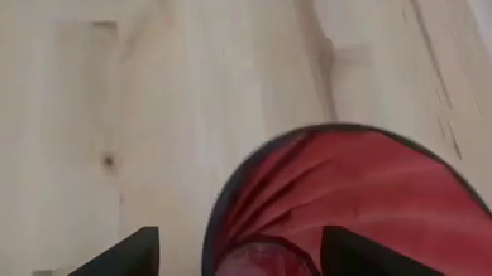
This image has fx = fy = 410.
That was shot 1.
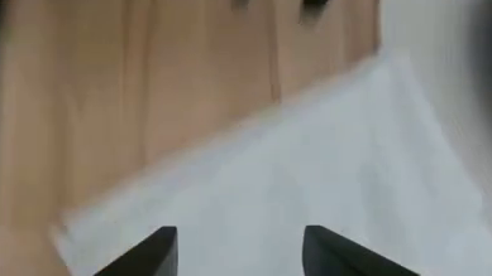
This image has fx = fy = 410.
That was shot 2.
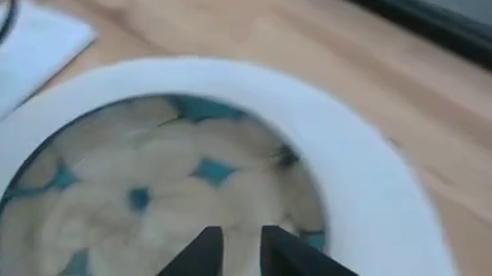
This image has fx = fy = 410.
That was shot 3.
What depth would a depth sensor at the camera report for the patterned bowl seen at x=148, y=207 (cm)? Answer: approximately 27.9 cm
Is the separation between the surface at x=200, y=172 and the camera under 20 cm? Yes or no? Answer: no
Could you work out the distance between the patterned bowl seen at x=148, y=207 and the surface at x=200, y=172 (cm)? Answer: approximately 4.6 cm
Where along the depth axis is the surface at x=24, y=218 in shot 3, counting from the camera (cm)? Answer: approximately 25.6 cm
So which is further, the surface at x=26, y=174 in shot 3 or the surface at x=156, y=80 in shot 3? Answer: the surface at x=156, y=80 in shot 3
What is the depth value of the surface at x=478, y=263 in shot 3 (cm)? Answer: approximately 27.9 cm
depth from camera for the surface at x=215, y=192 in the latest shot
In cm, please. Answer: approximately 28.9 cm
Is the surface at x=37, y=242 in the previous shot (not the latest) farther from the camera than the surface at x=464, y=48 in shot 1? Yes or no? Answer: no
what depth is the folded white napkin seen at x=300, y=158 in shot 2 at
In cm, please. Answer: approximately 22.8 cm
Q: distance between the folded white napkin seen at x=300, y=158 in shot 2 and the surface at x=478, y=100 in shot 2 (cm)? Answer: approximately 16.3 cm
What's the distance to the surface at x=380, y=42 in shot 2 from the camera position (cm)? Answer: approximately 27.9 cm
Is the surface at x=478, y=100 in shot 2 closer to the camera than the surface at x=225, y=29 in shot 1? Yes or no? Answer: no
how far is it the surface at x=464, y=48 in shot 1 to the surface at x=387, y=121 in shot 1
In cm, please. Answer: approximately 9.1 cm
